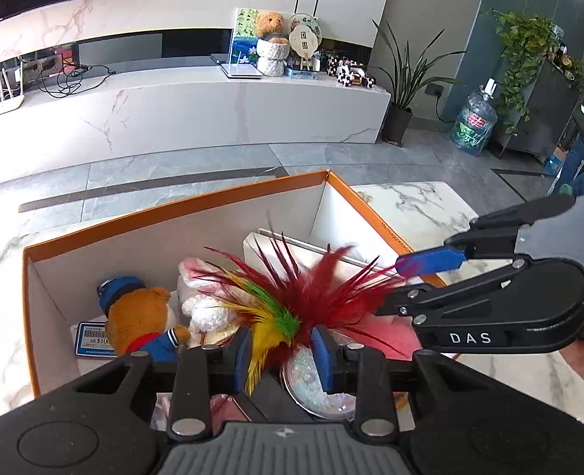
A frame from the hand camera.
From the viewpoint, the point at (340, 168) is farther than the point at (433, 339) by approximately 1.279m.
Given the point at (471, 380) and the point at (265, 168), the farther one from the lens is the point at (265, 168).
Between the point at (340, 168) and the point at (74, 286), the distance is 1.292m.
